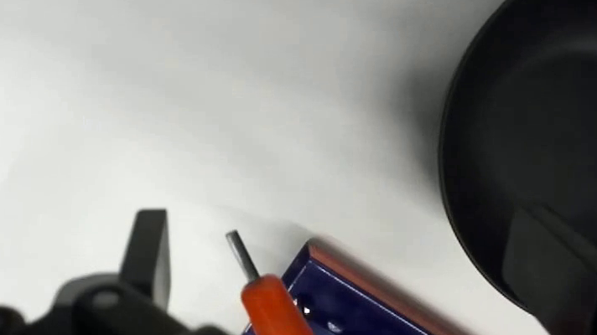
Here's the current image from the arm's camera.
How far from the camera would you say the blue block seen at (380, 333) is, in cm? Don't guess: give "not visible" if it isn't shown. Estimated at 34.6 centimetres.
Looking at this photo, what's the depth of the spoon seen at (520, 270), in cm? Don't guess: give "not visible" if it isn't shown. not visible
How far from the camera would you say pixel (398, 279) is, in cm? I'd say 35.7 centimetres.
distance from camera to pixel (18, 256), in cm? Pixel (18, 256) sits about 35.4 centimetres away.
